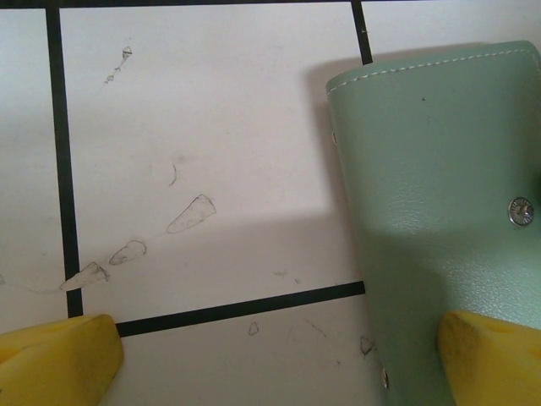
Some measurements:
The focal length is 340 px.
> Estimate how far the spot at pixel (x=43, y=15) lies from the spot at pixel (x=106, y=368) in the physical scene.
10.5 centimetres.
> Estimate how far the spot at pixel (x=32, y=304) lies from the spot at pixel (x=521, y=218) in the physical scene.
13.9 centimetres.
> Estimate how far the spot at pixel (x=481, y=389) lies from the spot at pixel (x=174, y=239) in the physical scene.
8.6 centimetres.
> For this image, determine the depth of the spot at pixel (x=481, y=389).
7.7 centimetres.
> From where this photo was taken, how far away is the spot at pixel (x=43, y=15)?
10.1 centimetres.
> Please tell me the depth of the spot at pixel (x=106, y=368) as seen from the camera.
8.9 centimetres.
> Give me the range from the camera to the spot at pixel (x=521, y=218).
9.5 centimetres.
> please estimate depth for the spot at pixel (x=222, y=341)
9.6 centimetres.
